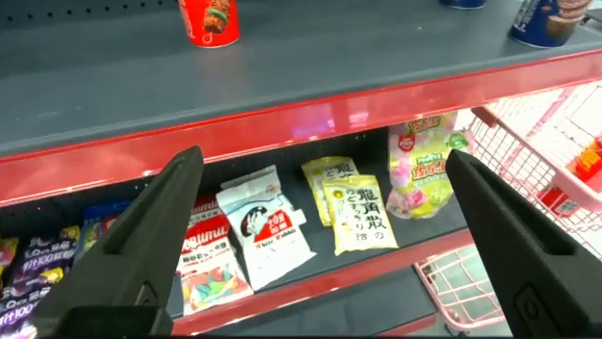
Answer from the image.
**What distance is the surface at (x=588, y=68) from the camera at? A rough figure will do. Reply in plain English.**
In camera coordinates, the surface at (x=588, y=68) has a depth of 387mm.

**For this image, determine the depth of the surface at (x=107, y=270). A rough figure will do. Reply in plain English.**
The surface at (x=107, y=270) sits 73mm from the camera.

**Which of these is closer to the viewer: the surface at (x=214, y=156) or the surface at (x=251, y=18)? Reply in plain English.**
Of the surface at (x=214, y=156) and the surface at (x=251, y=18), the one in front from the camera's view is the surface at (x=214, y=156).

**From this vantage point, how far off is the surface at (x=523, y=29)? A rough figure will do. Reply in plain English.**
The surface at (x=523, y=29) has a depth from the camera of 390mm.

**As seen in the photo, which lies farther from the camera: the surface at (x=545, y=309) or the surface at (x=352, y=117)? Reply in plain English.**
Comparing the surface at (x=545, y=309) with the surface at (x=352, y=117), the object at greater depth is the surface at (x=352, y=117).

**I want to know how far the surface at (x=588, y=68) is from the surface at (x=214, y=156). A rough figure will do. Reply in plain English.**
In the real scene, the surface at (x=588, y=68) and the surface at (x=214, y=156) are separated by 461mm, point to point.

